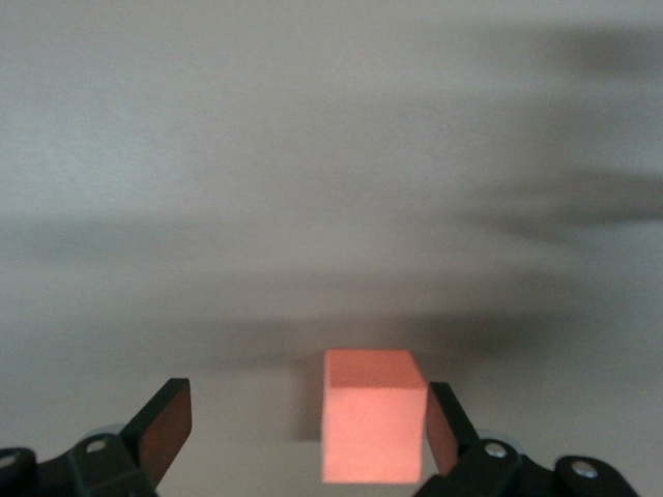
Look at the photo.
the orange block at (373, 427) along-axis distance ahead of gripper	6.9 centimetres
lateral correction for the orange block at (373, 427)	Right
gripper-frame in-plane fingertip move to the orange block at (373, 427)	Right: 3.3 centimetres, down: 4.7 centimetres
